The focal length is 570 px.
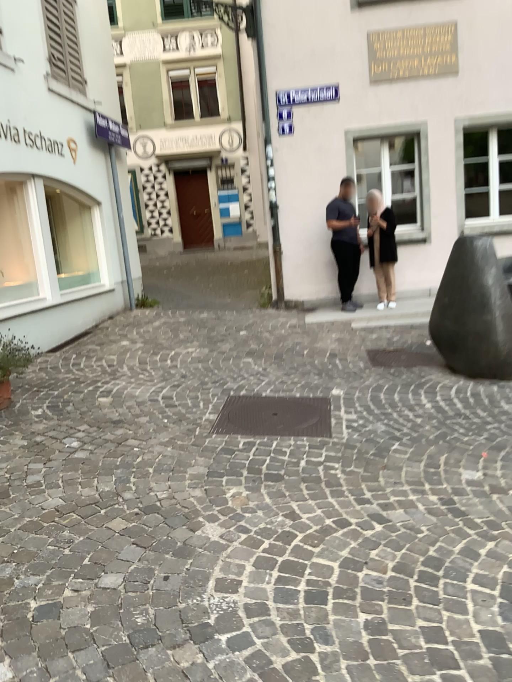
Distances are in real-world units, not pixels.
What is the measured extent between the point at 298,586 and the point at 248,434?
1576 millimetres

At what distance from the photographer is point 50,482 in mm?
3115

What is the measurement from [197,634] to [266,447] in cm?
164

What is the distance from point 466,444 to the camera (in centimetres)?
356

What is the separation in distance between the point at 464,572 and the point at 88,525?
66.5 inches

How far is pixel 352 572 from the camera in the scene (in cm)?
234

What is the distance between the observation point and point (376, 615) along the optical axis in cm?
212

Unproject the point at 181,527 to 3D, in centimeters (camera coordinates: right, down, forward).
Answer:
(-36, 89, 268)

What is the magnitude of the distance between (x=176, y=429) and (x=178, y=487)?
0.84 m

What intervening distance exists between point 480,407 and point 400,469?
122cm

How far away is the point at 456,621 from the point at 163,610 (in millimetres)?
1084

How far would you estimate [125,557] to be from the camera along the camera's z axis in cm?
244

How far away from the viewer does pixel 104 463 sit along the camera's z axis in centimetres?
336

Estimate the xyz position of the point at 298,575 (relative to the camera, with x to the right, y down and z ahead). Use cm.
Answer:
(17, 97, 233)

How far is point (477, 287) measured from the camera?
184 inches

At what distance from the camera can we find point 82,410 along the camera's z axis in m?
4.23

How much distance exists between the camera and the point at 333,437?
12.2 feet

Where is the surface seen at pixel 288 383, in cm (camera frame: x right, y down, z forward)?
(26, 37, 476)
